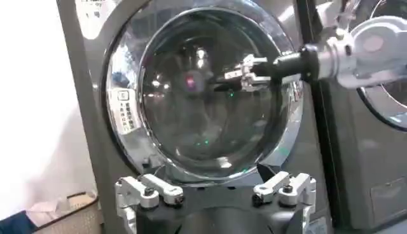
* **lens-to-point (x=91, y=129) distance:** 503 mm
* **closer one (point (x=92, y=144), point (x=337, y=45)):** Point (x=337, y=45)
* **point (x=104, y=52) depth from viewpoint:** 495 mm
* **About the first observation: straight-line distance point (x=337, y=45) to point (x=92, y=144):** 543 mm
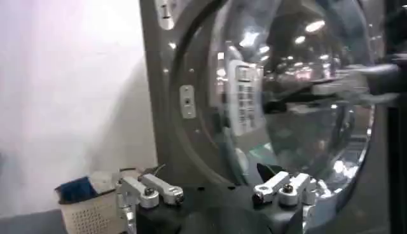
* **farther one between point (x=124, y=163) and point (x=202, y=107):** Point (x=124, y=163)
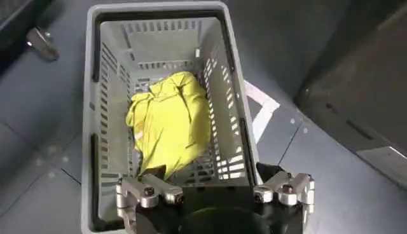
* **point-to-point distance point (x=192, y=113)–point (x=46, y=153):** 417 mm
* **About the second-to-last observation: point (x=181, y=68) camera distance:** 529 mm
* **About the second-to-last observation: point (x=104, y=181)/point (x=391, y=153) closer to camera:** Point (x=391, y=153)
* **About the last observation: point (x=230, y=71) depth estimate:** 433 mm
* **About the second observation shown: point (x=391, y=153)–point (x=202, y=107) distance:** 643 mm
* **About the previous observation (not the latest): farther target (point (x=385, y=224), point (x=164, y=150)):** Point (x=385, y=224)
